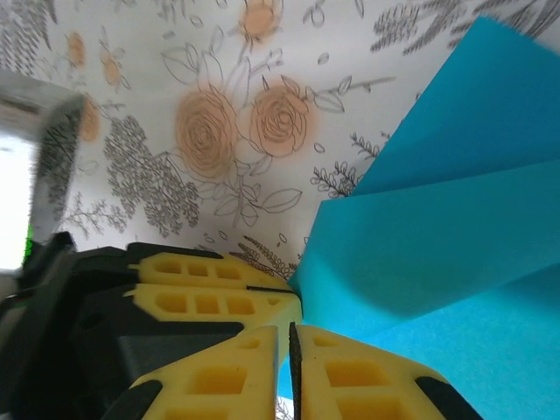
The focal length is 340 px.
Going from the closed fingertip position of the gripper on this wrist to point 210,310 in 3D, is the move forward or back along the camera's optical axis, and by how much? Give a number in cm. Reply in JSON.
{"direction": "forward", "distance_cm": 2.5}

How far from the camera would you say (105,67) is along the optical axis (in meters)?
0.19

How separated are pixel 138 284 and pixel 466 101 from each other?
0.12 m

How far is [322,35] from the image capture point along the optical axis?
0.372 feet

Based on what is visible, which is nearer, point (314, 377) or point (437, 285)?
point (314, 377)

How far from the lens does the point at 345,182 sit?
0.394 feet

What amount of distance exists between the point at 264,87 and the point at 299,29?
0.080ft

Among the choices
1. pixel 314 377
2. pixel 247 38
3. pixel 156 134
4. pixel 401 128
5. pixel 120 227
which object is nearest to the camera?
pixel 314 377

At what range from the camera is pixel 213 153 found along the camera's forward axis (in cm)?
15.4

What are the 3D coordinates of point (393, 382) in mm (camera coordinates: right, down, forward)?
(20, 31, 61)

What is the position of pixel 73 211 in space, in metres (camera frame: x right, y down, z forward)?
(-0.153, 0.001, 0.248)

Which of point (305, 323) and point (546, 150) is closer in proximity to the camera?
point (546, 150)

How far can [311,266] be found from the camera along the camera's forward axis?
5.10 inches

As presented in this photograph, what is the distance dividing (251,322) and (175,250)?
51 millimetres

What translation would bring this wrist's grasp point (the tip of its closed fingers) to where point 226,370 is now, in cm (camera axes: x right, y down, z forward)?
(-1.3, -0.2, -2.3)

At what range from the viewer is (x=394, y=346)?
4.66 inches

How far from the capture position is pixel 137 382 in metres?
0.06

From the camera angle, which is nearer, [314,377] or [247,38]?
[314,377]

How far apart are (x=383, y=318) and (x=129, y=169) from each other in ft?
0.52

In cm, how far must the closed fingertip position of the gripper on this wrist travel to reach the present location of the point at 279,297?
3.9

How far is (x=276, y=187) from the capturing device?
0.453ft

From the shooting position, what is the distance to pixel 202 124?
0.15 m

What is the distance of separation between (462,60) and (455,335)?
81mm

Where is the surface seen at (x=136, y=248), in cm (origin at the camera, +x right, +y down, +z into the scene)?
(-5.9, 1.6, 13.6)

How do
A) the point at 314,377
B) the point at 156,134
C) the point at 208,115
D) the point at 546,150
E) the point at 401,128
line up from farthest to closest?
the point at 156,134 → the point at 208,115 → the point at 401,128 → the point at 546,150 → the point at 314,377

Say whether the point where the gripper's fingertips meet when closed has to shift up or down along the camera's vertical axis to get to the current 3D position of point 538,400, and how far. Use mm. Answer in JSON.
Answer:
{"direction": "down", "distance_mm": 19}

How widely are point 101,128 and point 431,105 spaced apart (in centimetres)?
18.6
